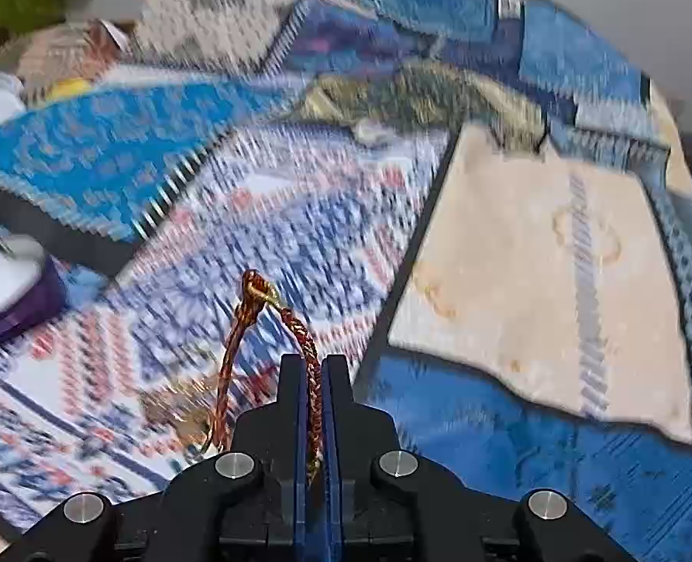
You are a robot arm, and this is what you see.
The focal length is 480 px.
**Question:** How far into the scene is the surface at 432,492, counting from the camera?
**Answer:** It's roughly 7.5 cm from the lens.

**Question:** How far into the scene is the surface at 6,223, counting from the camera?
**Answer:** It's roughly 27.3 cm from the lens.

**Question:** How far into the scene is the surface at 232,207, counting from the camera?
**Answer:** It's roughly 29.8 cm from the lens.

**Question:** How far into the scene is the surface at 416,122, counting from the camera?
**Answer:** It's roughly 41.7 cm from the lens.

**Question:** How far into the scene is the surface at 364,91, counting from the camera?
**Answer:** It's roughly 44.2 cm from the lens.

